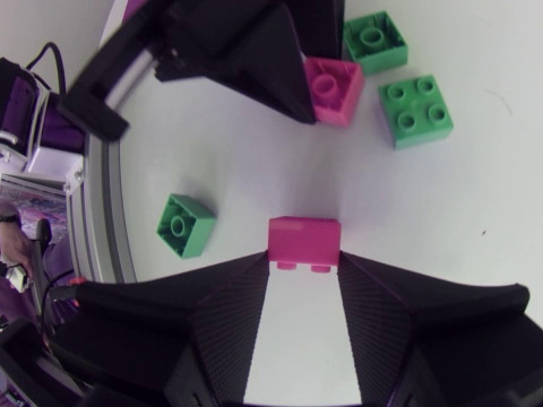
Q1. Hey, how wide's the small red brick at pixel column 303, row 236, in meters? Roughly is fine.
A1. 0.02m.

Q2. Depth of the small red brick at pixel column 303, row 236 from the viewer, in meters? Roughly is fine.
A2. 0.11m.

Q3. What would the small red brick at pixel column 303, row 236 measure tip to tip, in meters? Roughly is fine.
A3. 0.03m.

